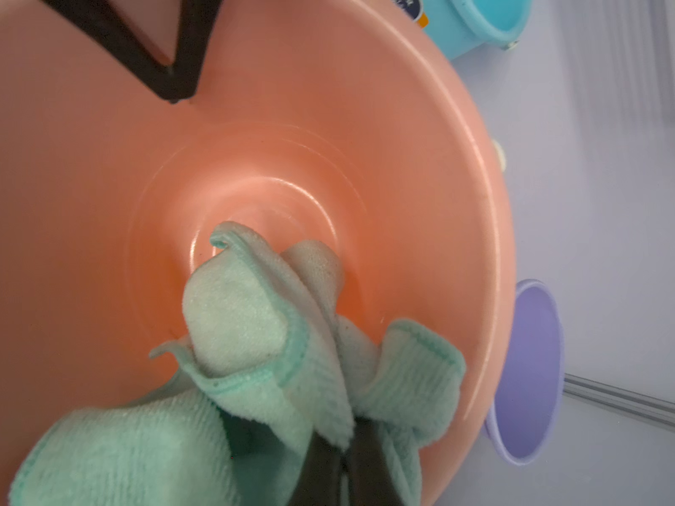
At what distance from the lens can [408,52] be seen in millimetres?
111

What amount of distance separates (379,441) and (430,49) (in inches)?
5.06

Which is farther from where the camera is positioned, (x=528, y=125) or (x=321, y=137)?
(x=528, y=125)

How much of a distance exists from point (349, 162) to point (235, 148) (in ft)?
0.243

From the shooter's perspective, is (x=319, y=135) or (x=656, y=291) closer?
(x=319, y=135)

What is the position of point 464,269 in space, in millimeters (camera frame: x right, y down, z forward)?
(60, 7, 134)

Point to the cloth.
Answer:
(243,323)

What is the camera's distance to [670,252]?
1.342ft

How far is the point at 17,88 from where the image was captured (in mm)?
102

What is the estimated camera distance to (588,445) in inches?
20.27

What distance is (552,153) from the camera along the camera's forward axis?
0.467 meters

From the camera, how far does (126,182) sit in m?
0.158

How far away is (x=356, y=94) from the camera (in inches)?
5.41

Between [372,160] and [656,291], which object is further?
[656,291]

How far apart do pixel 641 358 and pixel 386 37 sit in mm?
697

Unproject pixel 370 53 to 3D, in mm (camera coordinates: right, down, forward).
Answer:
(14, -78, 117)

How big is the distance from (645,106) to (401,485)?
547mm

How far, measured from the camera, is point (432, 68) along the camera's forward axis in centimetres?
11.1
